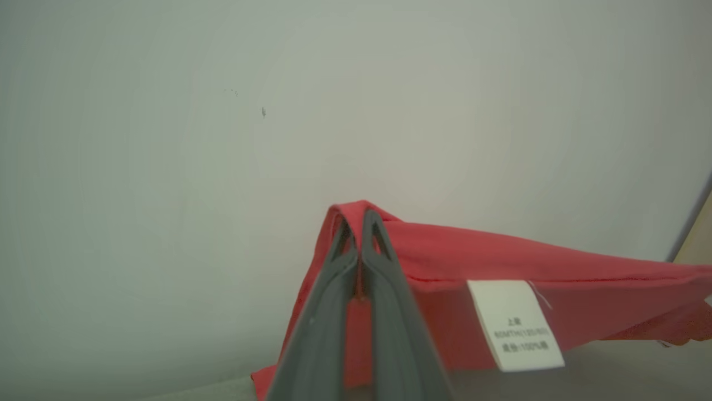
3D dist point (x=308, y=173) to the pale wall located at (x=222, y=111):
11.8 centimeters.
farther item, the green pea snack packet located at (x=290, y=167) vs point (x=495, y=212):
Not in this picture.
